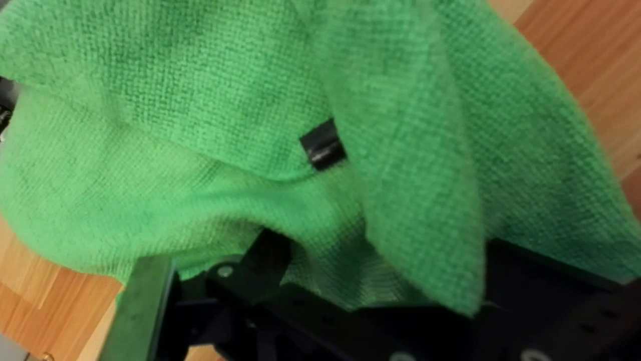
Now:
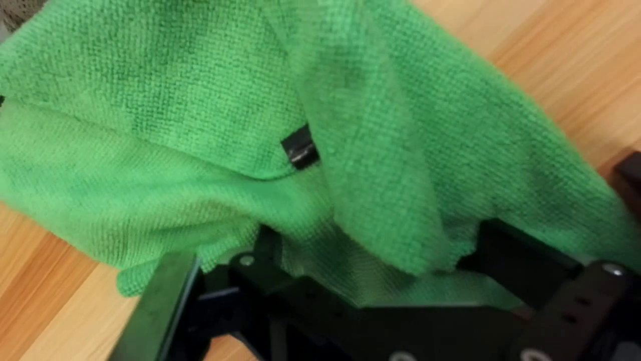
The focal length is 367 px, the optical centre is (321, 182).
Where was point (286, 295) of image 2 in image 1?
on the gripper
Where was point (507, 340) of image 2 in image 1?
on the gripper
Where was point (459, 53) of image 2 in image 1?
moved
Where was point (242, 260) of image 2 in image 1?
on the gripper
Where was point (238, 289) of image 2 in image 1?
on the gripper
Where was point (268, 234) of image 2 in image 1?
on the gripper
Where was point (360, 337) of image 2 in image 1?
on the gripper
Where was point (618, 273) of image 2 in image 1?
on the gripper
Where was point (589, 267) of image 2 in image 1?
on the gripper
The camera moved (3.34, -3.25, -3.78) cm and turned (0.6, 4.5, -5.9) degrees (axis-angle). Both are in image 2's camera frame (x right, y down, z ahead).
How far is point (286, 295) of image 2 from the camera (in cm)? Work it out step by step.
Match in image 1: it moves with the camera, so can't triangulate
Depth ≈ 9.0 cm
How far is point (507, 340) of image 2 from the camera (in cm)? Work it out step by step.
Match in image 1: it moves with the camera, so can't triangulate
Depth ≈ 8.4 cm
